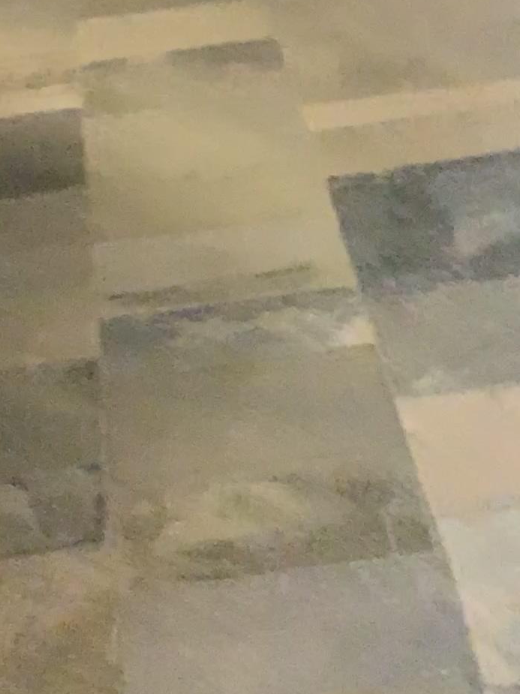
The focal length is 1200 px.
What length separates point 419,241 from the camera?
84.7 inches

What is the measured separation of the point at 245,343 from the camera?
201cm

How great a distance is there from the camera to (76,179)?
2339 millimetres

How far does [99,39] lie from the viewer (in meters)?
2.69

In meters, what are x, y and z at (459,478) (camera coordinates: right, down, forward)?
(0.29, 0.19, 1.79)

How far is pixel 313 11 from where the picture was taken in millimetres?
2726

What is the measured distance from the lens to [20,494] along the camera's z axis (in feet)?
5.95

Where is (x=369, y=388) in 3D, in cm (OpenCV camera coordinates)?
(17, 6, 192)

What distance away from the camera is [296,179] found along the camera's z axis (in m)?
2.31

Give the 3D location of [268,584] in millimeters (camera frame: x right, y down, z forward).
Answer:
(10, 324, 1688)

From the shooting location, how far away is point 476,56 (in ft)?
8.43

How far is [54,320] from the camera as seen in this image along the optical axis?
2.07m
